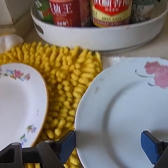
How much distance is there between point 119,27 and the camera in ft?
0.702

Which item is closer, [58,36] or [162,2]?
[58,36]

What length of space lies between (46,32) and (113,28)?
11.7 cm

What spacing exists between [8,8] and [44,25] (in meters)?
0.123

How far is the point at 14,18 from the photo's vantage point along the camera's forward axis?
30.9 centimetres

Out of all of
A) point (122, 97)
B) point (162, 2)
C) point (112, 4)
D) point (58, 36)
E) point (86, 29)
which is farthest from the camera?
point (162, 2)

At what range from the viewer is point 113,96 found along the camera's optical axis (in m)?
0.165

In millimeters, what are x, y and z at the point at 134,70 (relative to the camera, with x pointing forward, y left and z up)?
(177, -59, 17)

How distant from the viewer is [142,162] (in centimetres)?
13.1

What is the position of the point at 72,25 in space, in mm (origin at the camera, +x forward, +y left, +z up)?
(228, 20, 89)

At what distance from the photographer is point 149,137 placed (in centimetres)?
11.8

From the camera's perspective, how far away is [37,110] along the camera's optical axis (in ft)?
0.617

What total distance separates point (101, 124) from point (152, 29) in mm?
186

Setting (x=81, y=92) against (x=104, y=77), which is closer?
(x=104, y=77)

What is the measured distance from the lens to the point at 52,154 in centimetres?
8.2

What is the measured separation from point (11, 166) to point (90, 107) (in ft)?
0.339

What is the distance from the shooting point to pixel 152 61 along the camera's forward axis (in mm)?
178

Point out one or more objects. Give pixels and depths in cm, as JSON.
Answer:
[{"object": "rose plate", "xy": [138, 115], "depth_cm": 15.6}, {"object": "yellow mat", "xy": [69, 73], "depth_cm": 23.0}]
